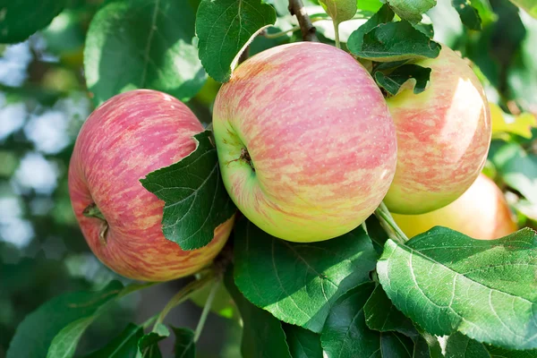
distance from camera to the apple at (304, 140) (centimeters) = 31.4
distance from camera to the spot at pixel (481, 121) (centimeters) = 35.5
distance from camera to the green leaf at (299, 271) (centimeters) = 36.0
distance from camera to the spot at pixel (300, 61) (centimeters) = 32.7
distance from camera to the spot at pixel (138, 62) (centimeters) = 43.9
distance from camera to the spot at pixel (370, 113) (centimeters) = 32.2
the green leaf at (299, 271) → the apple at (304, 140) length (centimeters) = 7.0
